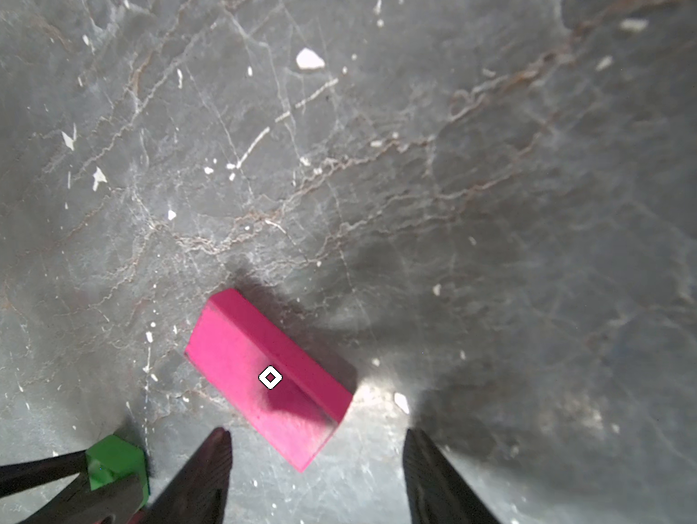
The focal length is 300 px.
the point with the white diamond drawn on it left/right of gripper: Left.
